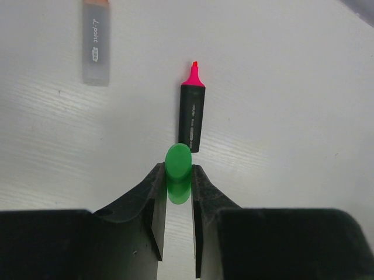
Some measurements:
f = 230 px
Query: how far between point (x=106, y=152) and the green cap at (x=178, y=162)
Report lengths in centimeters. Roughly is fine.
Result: 13 cm
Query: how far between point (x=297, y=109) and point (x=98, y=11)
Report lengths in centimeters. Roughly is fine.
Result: 26 cm
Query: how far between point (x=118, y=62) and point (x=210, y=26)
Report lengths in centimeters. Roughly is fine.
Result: 11 cm
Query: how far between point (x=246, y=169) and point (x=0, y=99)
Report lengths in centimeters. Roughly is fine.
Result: 27 cm
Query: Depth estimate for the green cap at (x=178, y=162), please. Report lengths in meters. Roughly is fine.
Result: 0.13 m
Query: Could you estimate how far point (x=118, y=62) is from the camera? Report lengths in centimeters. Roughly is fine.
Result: 23 cm
